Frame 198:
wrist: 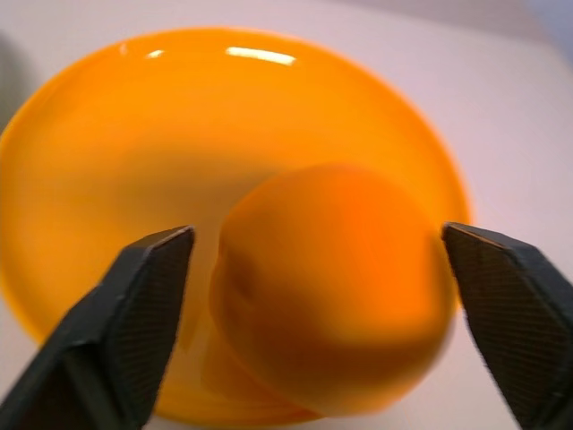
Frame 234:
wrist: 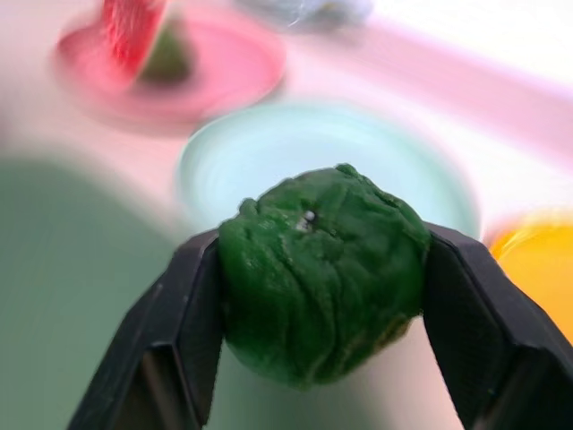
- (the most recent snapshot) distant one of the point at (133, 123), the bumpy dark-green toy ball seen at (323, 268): the point at (133, 123)
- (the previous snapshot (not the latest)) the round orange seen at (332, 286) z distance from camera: 7.9 centimetres
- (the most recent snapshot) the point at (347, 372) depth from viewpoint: 8.2 centimetres
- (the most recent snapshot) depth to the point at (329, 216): 8.4 centimetres
